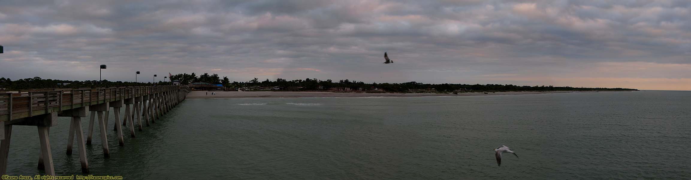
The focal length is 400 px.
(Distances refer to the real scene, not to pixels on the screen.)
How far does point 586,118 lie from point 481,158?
37783mm

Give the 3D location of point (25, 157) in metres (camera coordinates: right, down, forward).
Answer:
(-16.29, 3.44, 20.34)

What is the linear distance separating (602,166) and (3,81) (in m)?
95.1

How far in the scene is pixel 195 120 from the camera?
41969mm

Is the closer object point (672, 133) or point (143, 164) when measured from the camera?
point (143, 164)

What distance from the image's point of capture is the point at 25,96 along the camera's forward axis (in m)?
12.4

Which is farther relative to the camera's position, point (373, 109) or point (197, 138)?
point (373, 109)

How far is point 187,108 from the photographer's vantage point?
60.3 m

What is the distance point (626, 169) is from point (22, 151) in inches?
1279

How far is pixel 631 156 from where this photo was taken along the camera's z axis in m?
24.0

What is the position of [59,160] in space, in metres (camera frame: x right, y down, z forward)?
(-13.98, 3.46, 19.48)

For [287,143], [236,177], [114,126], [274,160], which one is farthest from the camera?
[114,126]

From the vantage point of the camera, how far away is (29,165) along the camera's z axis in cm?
1875

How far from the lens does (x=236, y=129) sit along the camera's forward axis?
3444cm

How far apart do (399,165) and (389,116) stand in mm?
29802

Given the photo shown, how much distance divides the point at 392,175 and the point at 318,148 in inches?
307

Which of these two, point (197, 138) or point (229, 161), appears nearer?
point (229, 161)

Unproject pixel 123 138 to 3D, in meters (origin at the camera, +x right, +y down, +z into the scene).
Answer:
(-15.34, 3.37, 27.62)

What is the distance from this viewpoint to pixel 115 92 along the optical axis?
22.2m

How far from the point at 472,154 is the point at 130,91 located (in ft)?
74.2

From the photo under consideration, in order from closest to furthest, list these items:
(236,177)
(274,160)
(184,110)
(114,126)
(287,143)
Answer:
(236,177)
(274,160)
(287,143)
(114,126)
(184,110)

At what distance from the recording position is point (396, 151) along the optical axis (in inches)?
981

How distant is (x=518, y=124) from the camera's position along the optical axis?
1676 inches
